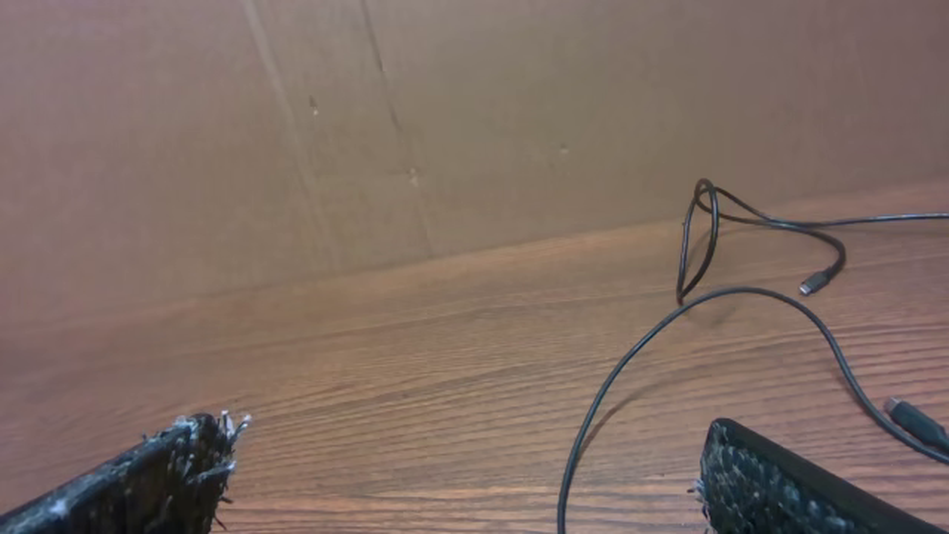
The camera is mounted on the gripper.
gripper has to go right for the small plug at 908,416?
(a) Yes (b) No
a
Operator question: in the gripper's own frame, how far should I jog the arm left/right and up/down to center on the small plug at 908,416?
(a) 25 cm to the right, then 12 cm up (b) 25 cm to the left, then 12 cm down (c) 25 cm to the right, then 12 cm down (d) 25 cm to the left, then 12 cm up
c
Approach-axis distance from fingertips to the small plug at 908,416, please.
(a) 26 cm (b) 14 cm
b
